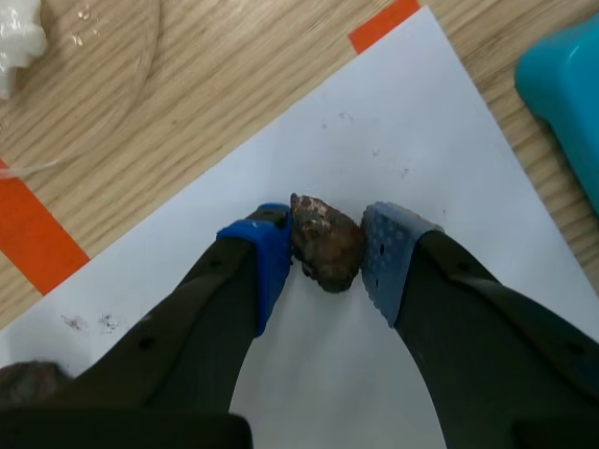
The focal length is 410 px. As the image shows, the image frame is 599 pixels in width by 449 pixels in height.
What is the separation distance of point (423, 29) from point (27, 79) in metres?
0.106

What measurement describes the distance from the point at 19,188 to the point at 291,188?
0.256ft

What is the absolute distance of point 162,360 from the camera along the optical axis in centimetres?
6.9

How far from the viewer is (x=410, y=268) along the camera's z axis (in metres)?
0.107

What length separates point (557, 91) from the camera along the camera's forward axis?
0.328 ft

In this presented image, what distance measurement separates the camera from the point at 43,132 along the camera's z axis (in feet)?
0.366

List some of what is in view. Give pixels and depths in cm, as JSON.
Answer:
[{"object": "mineral", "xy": [326, 243], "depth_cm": 12.3}]

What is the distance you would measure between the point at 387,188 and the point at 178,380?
0.075 meters

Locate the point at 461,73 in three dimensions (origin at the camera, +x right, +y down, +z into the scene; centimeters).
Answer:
(4.3, -4.0, 10.8)

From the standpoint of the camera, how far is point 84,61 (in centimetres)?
10.7

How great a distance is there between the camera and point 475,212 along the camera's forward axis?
0.385ft

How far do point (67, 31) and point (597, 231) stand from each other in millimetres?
157

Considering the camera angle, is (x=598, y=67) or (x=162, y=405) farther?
(x=598, y=67)

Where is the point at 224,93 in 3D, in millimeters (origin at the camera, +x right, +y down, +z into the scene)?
(-20, -35, 110)

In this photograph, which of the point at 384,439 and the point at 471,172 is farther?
the point at 384,439

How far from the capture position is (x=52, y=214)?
117 mm

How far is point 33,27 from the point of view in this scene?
0.315ft

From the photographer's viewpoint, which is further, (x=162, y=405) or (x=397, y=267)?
(x=397, y=267)
